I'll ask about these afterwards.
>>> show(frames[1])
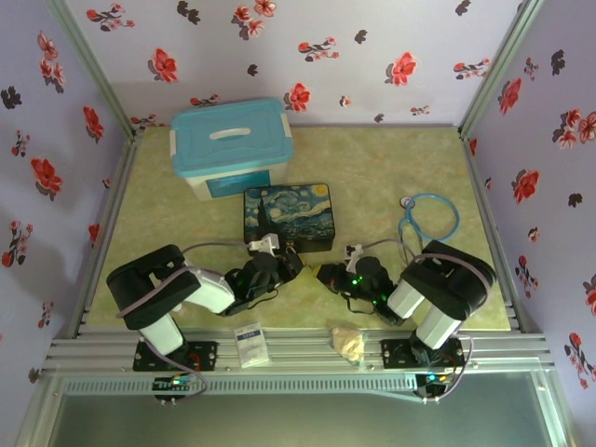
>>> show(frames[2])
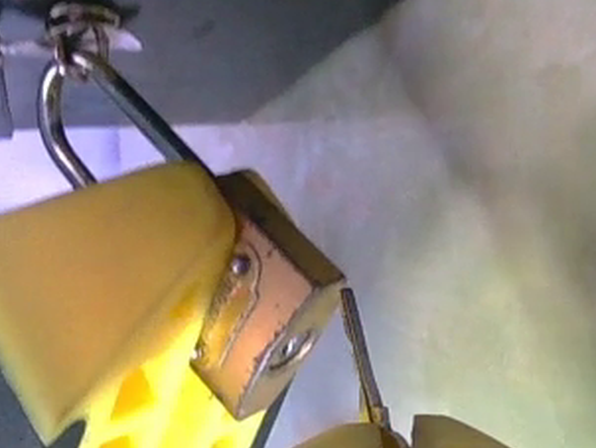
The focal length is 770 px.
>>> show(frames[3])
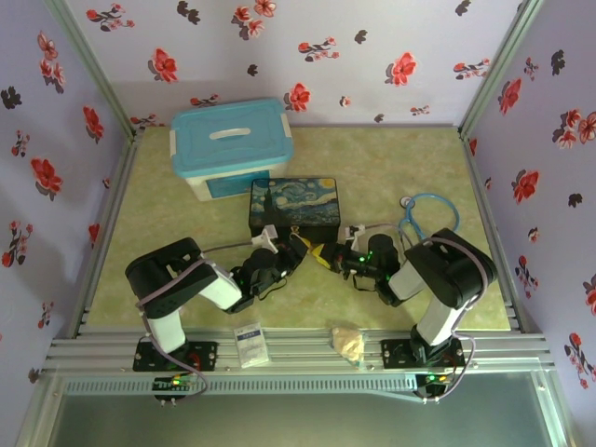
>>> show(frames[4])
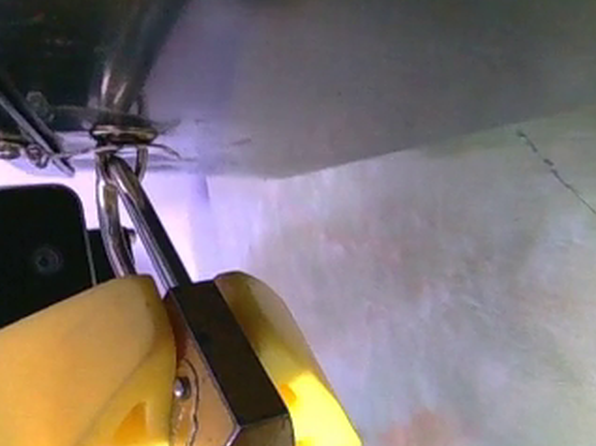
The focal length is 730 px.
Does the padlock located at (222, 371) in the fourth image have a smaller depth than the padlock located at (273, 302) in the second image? Yes.
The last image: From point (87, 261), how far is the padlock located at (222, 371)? ~11.1 centimetres.
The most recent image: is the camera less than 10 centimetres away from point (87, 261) No.
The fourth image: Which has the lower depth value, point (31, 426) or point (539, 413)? Point (31, 426).
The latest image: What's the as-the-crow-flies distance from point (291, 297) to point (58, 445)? ~29.8 centimetres.
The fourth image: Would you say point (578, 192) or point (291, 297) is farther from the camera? Point (291, 297).
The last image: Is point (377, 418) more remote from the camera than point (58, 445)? Yes.
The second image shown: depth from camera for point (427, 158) ~14.0 centimetres.
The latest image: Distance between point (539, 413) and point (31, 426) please ~11.2 centimetres.
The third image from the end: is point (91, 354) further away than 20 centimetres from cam No.
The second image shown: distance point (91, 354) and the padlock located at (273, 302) ~2.5 centimetres.
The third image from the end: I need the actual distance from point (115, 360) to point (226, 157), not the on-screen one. ~19.1 centimetres.
